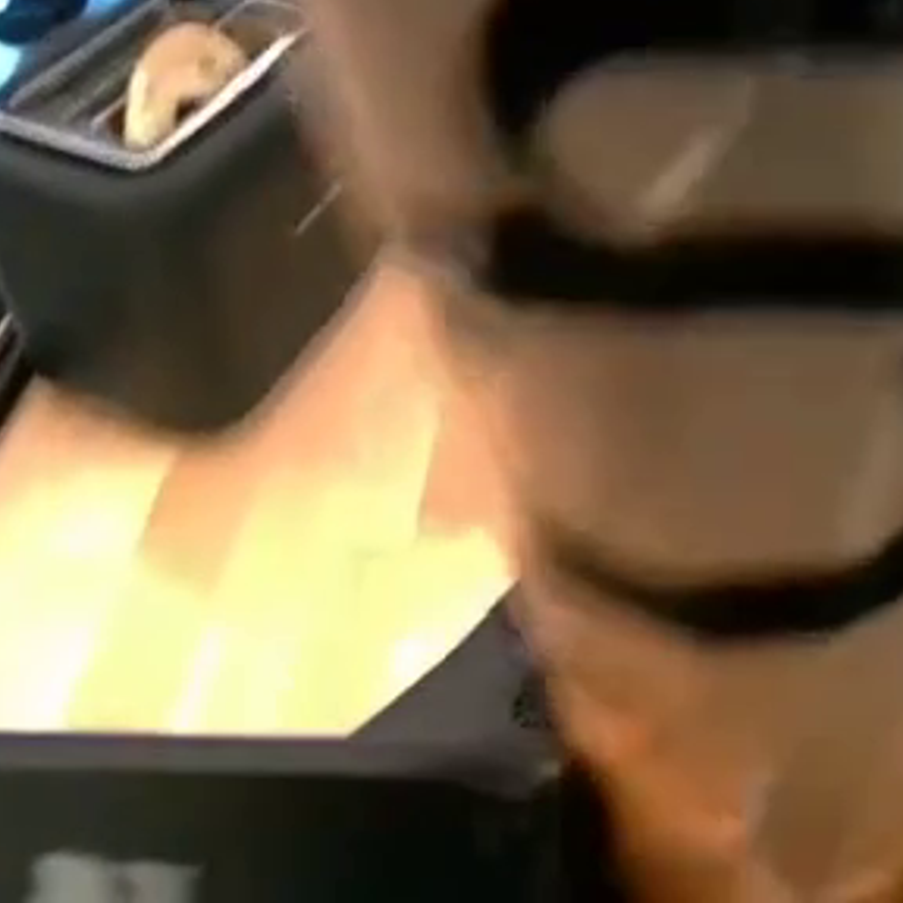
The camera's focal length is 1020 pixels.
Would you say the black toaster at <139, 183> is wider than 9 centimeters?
Yes.
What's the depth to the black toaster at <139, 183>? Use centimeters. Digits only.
45
